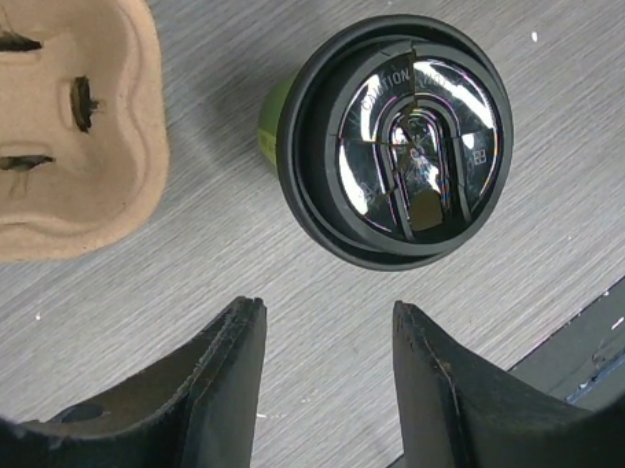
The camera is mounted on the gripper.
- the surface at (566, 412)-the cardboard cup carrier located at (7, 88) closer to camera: The surface at (566, 412)
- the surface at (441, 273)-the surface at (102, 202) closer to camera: The surface at (102, 202)
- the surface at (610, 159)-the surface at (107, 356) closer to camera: The surface at (107, 356)
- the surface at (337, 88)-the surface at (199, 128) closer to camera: The surface at (337, 88)
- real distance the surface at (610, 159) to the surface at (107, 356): 13.2 inches
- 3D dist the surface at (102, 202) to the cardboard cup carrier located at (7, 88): 2.3 inches
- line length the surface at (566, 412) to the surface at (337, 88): 4.8 inches
